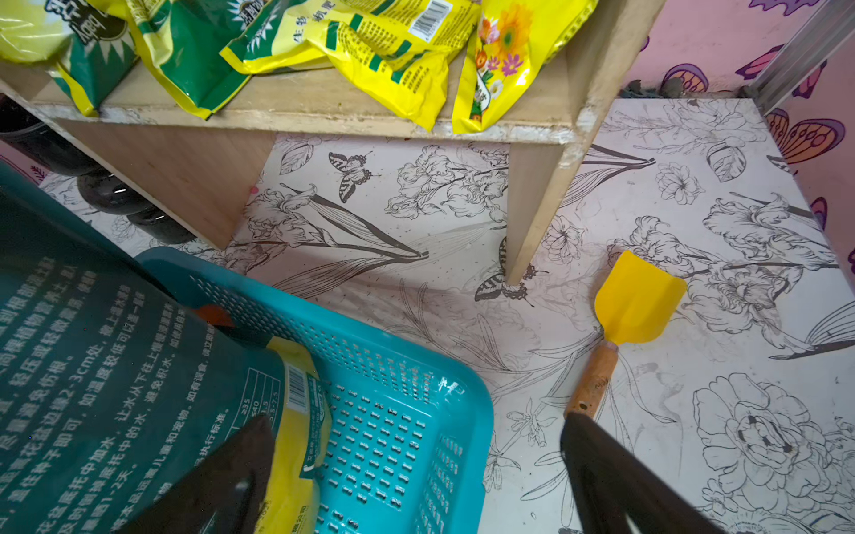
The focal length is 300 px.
Camera view: the blue basket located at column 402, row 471 left or right of the gripper?
=> Left.
Does the TCP fall short of the blue basket after 50mm along its heading?
=> Yes.
Quick sanity check: is the yellow fertilizer bag located at column 523, row 32 closer than 100mm to the end effector tips?
=> No.
Up or down, and how much, to bring the fingers in line with the blue basket in the wrist camera picture?
=> 203mm down.
